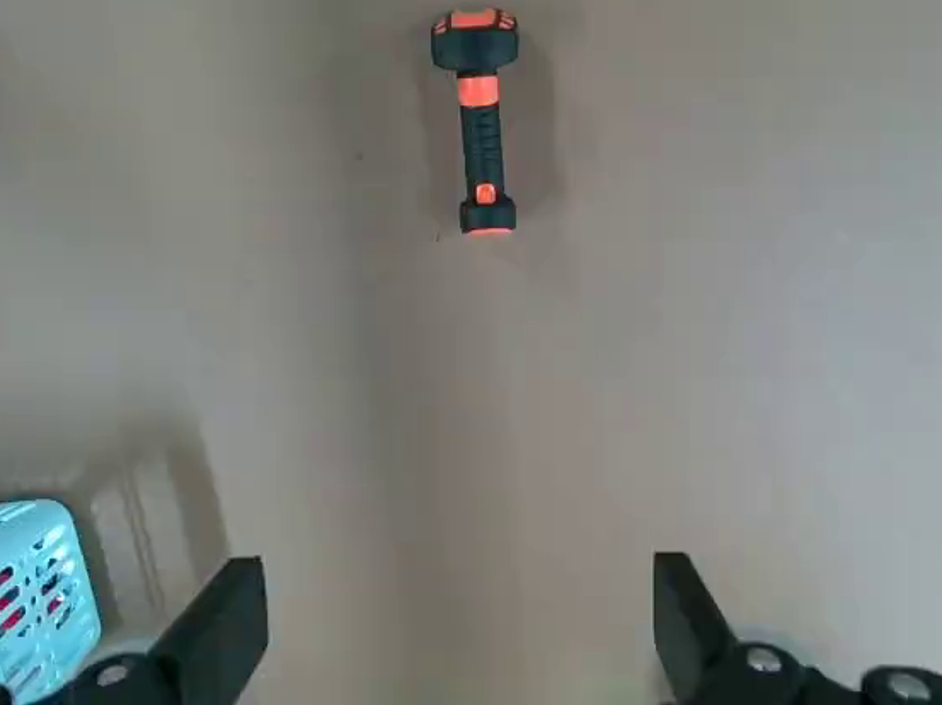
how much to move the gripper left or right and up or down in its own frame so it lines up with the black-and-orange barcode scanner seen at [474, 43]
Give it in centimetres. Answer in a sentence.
Shift 1.3 cm left and 22.7 cm up.

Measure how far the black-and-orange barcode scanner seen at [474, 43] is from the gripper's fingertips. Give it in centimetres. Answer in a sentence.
Distance is 43.3 cm.

